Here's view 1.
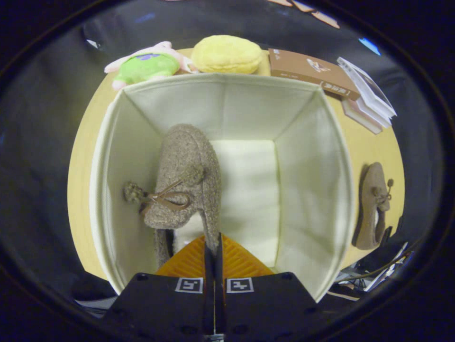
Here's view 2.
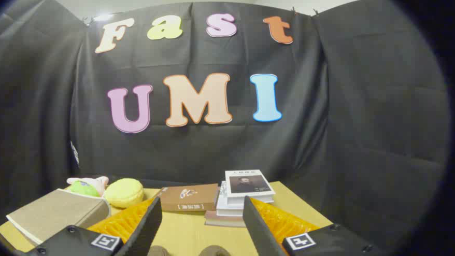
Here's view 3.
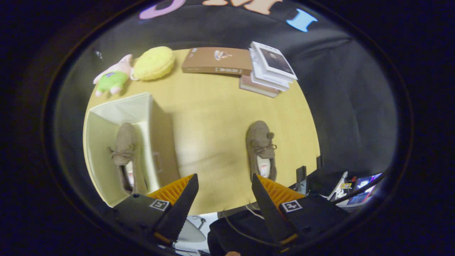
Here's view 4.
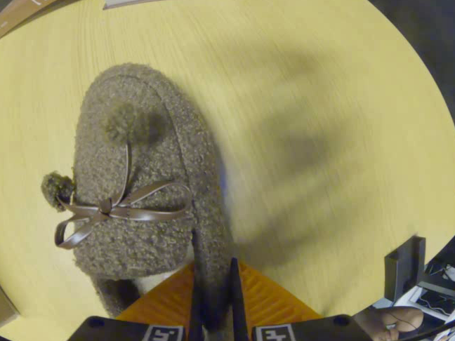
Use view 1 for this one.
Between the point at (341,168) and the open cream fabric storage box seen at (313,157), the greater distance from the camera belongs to the open cream fabric storage box seen at (313,157).
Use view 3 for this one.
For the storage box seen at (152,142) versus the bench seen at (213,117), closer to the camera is the storage box.
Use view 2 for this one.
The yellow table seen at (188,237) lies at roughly 40.3 cm from the camera.
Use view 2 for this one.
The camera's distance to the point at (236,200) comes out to 51.9 cm.
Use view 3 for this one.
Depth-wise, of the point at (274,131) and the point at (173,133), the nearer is the point at (173,133).
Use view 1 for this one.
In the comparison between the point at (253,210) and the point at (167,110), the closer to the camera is the point at (167,110).
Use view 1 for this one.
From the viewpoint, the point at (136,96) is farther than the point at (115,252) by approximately 3.6 cm.
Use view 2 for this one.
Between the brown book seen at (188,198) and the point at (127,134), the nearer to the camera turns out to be the brown book seen at (188,198).
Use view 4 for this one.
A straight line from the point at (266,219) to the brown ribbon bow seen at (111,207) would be 11.6 cm long.
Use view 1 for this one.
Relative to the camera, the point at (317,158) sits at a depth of 14.2 cm.
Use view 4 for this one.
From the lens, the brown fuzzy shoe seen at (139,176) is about 9.4 cm away.
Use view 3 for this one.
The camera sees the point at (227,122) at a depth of 37.9 cm.
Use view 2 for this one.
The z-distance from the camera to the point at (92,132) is 87.5 cm.
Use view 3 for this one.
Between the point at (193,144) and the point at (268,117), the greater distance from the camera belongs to the point at (268,117).
